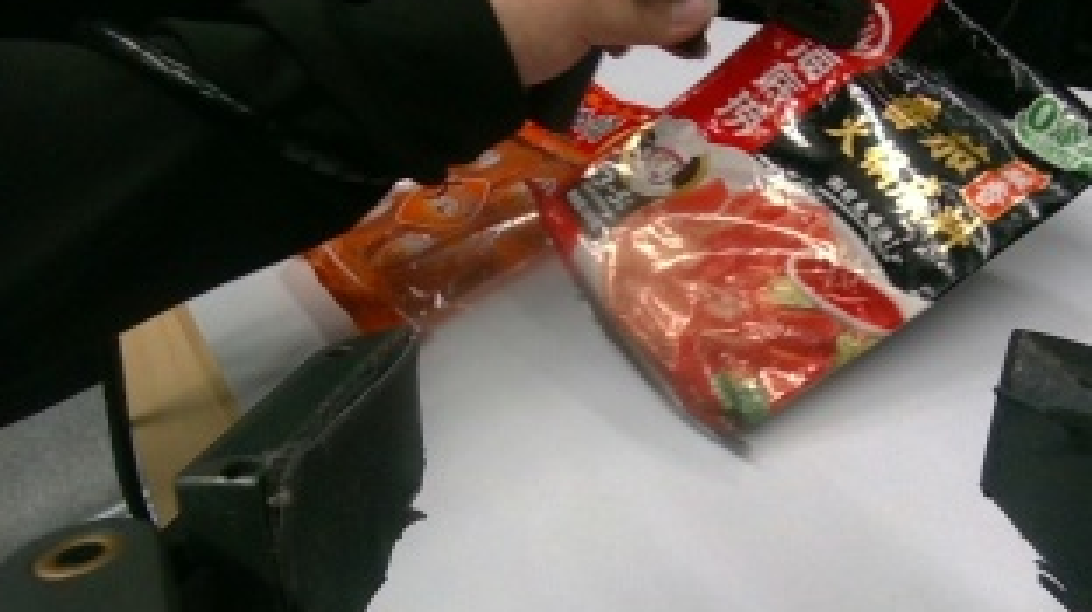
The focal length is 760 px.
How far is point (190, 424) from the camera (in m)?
0.404
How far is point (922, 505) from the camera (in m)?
0.267
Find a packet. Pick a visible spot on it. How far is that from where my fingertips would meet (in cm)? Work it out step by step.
Where the fingertips would meet: pixel (688, 382), depth ≈ 11.2 cm
Packet: pixel (827, 183), depth ≈ 32.0 cm
Forward = object depth - fingertip depth = 32.0 - 11.2 = 20.8 cm
Right of the fingertips ≈ 7.5 cm
Down from the fingertips ≈ -7.2 cm
Straight-line distance = sqrt(forward^2 + right^2 + down^2) = sqrt(20.8^2 + 7.5^2 + (-7.2)^2) = 23.3 cm
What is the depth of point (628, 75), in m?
0.625
